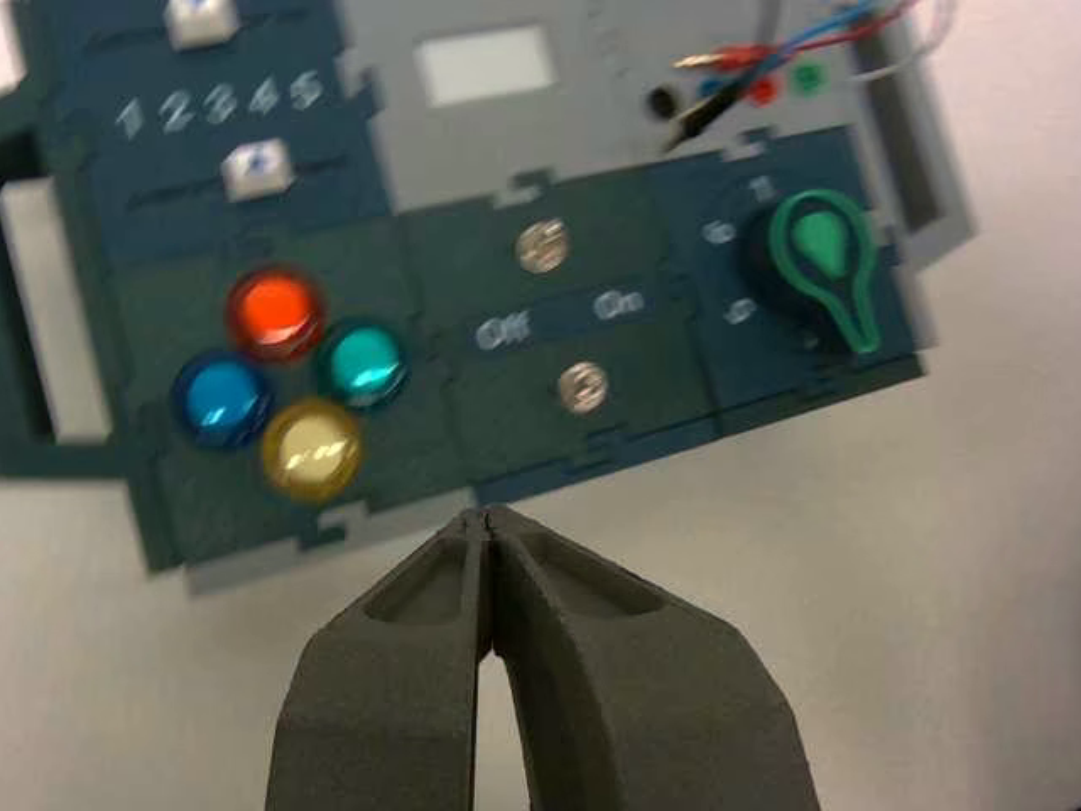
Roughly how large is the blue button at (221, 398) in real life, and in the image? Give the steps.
Physical size ≈ 3.0 cm
Endpoints: (196, 360), (249, 439)
Apparent size = √((249 − 196)² + (439 − 360)²) = 95 px
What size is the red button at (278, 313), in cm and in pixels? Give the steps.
Physical size ≈ 3.0 cm
Endpoints: (228, 313), (321, 313)
Apparent size = 321 − 228 = 93 px
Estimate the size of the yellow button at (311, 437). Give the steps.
Physical size ≈ 3.3 cm
Endpoints: (311, 399), (311, 500)
Apparent size = 500 − 399 = 101 px
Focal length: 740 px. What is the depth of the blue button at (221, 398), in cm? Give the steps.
Distance from the camera = focal length × physical size / apparent size = 740 × 3.0 / 95 = 23.4 cm
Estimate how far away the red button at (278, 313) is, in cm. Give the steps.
Distance from the camera = focal length × physical size / apparent size = 740 × 3.0 / 93 = 23.9 cm
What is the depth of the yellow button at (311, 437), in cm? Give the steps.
Distance from the camera = focal length × physical size / apparent size = 740 × 3.3 / 101 = 24.2 cm
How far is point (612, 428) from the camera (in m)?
0.268
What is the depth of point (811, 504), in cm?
38.0
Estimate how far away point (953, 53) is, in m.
0.429
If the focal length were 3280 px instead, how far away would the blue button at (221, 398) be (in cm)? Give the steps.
Distance from the camera = focal length × physical size / apparent size = 3280 × 3.0 / 95 = 103.6 cm
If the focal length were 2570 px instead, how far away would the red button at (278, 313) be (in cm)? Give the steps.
Distance from the camera = focal length × physical size / apparent size = 2570 × 3.0 / 93 = 82.9 cm
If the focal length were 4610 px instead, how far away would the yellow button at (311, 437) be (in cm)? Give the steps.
Distance from the camera = focal length × physical size / apparent size = 4610 × 3.3 / 101 = 150.6 cm
